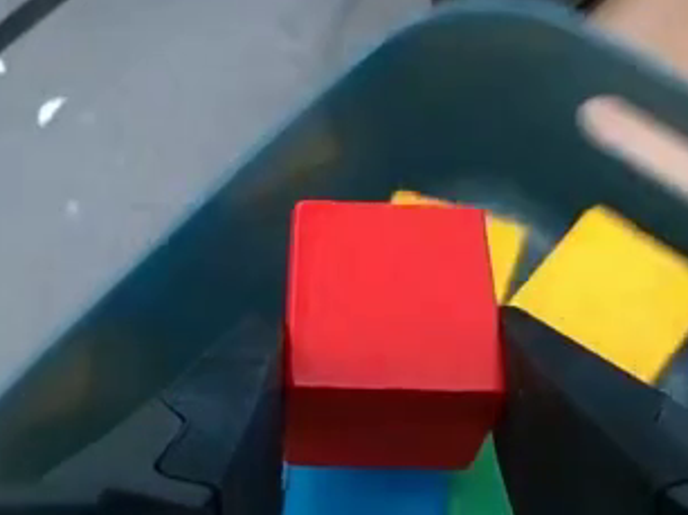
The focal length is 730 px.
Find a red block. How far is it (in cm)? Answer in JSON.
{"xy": [394, 363], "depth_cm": 9.4}
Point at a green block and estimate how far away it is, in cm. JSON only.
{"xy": [480, 511], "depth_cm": 12.4}
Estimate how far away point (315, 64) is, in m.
1.222
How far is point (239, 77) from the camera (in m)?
1.235
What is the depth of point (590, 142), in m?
0.152
